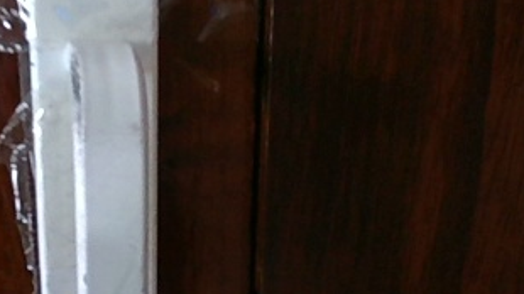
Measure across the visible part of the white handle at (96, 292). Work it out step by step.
Real size ≈ 2.9 cm
Endpoints: (39, 292), (154, 292)
Size in the image = 154 - 39 = 115 px
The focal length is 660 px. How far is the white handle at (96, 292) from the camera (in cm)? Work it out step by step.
Distance = focal length * real size / size in the image = 660 * 2.9 / 115 = 16.6 cm
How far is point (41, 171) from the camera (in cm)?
15.4
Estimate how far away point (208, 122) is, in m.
0.165
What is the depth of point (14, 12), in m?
0.147
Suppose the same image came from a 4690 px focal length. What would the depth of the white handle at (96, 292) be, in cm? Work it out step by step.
Distance = focal length * real size / size in the image = 4690 * 2.9 / 115 = 118.3 cm
